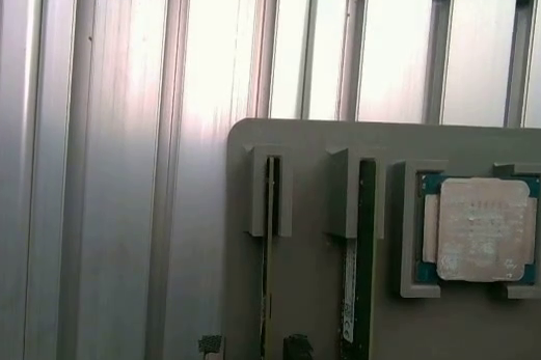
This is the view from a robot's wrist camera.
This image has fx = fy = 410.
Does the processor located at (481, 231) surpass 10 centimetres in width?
no
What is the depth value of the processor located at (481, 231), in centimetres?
Along the camera's viewing axis, the processor located at (481, 231) is 16.9 centimetres out.
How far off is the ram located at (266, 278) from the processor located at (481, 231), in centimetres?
The distance of the processor located at (481, 231) from the ram located at (266, 278) is about 9.2 centimetres.
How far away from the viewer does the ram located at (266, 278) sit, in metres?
The z-distance from the camera to the ram located at (266, 278) is 0.164 metres.
